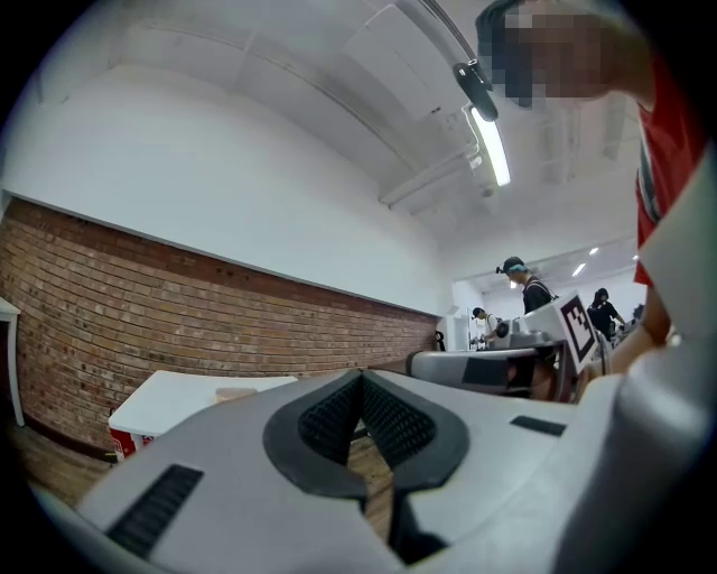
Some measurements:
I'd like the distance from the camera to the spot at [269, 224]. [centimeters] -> It's roughly 110.0 cm from the lens.
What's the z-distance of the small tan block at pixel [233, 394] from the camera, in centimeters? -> Around 52.8 cm.
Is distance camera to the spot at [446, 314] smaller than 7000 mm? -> yes
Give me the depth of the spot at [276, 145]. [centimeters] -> Estimated at 120.6 cm.
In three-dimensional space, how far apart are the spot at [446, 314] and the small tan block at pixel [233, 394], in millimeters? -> ~3289 mm
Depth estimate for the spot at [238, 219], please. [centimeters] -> Its depth is about 94.6 cm.
